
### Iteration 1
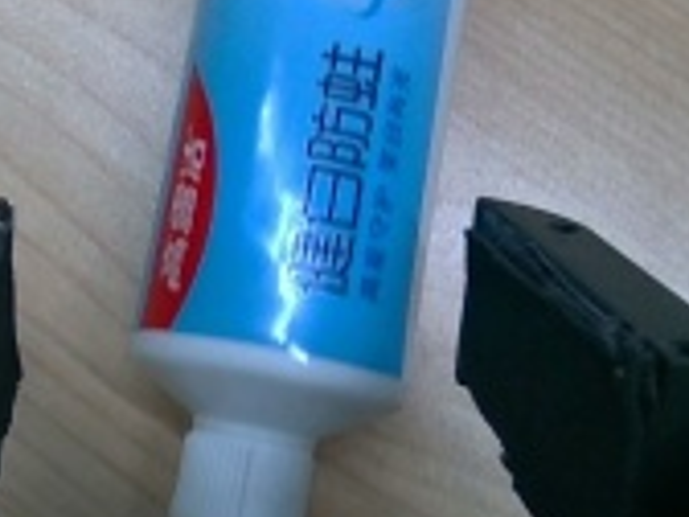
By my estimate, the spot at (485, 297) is 0.11 meters from the camera.
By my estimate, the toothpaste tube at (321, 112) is 0.11 meters from the camera.

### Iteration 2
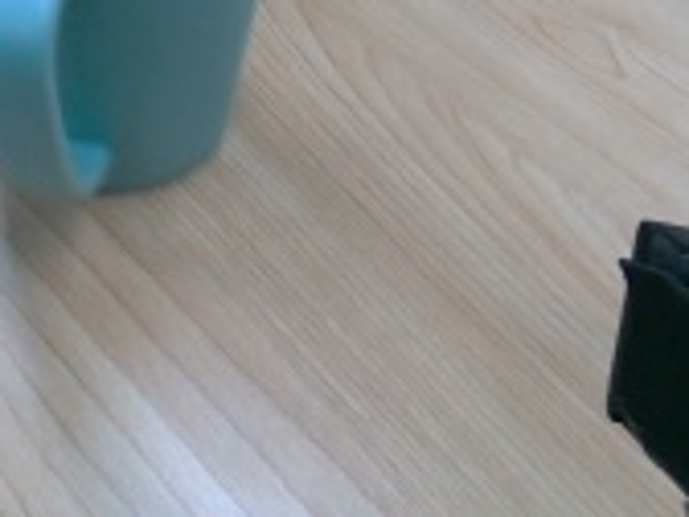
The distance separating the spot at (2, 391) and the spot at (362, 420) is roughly 0.08 meters.
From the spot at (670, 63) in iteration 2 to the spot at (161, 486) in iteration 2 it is 0.20 meters.
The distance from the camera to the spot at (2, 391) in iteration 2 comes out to 0.19 meters.
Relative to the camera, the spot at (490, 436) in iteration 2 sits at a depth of 0.21 meters.
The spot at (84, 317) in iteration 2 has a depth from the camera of 0.21 meters.
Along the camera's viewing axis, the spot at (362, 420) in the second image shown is 0.20 meters out.
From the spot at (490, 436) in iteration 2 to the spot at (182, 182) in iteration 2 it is 0.10 meters.
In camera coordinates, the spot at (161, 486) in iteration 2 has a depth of 0.19 meters.
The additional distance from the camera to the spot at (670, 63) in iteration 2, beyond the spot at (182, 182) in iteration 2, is 0.06 meters.
